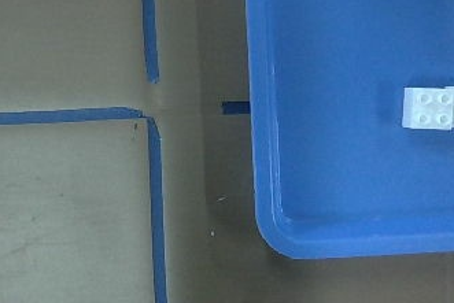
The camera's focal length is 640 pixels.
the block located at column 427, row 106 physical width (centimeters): 3.7
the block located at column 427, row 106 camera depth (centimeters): 49.3
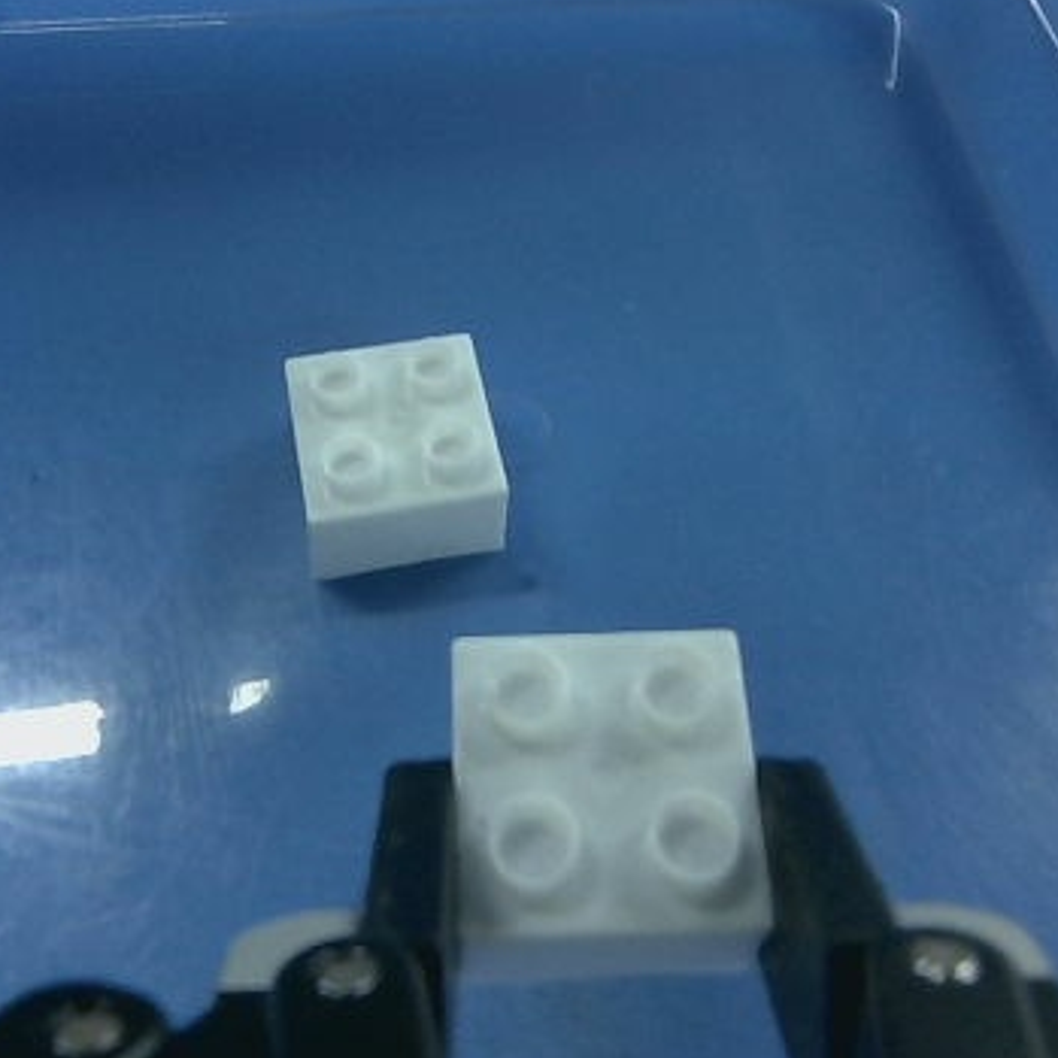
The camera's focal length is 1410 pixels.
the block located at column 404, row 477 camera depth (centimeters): 22.1
